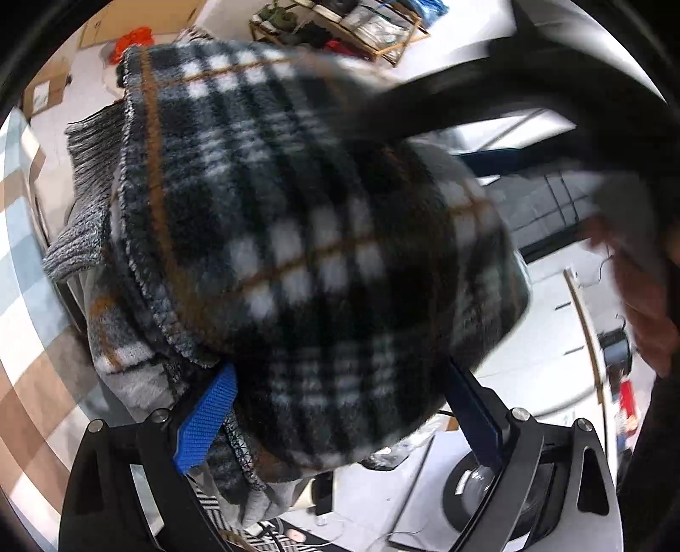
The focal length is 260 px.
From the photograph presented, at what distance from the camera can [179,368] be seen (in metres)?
0.09

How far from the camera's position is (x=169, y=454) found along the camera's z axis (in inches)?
1.97

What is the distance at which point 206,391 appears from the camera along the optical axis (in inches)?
3.11

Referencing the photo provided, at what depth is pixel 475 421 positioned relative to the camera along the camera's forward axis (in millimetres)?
79

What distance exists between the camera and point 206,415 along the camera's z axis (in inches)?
2.98

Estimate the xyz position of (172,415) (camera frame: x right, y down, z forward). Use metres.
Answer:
(-0.053, 0.039, 0.064)

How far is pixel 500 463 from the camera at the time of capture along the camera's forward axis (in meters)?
0.06

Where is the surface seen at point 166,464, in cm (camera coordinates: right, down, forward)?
(-4.5, 4.5, 4.6)

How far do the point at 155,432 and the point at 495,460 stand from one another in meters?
0.11

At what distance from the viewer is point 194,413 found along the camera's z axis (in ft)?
0.22

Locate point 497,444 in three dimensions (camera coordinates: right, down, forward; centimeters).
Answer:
(5.0, 4.9, 6.2)

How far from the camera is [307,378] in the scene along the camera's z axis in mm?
100

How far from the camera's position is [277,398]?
10.0 cm
